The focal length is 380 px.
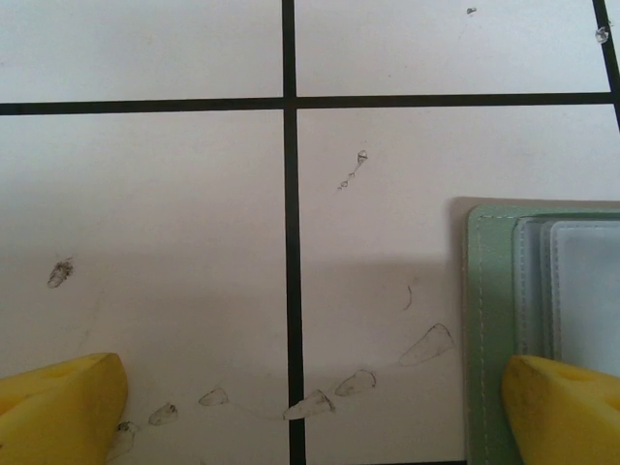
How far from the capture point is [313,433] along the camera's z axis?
0.095 m

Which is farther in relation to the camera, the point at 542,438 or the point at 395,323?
the point at 395,323

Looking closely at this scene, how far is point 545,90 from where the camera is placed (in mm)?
116

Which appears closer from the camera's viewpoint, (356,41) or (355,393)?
(355,393)

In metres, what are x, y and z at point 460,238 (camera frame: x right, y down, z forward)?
(0.042, 0.001, 0.106)

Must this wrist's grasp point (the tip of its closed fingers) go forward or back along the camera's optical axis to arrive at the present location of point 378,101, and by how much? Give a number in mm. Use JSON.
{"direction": "forward", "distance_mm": 20}

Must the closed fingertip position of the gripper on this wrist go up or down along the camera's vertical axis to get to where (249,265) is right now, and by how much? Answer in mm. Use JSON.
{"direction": "up", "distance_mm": 26}

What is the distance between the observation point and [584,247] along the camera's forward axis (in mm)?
101

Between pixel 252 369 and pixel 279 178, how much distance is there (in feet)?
0.170

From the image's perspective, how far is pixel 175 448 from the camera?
0.308ft

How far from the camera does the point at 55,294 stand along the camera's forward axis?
101 millimetres

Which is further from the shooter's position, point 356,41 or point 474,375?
point 356,41

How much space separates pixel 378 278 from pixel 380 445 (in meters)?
0.041

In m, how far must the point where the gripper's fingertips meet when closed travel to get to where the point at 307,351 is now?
0.007

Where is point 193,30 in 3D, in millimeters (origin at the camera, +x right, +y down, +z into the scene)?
(-36, -64, 118)

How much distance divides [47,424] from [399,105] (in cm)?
11.4

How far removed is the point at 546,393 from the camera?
0.078 meters

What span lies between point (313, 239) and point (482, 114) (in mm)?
63

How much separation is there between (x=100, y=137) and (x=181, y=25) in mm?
43

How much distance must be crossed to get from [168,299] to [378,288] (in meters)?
0.056

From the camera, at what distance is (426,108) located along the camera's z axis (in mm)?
114

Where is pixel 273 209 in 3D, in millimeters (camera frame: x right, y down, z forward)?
(-10, -7, 107)

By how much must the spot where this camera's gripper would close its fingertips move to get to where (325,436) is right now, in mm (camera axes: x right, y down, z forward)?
(3, 16, 1)

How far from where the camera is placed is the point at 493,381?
96mm

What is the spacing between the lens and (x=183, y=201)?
107 mm
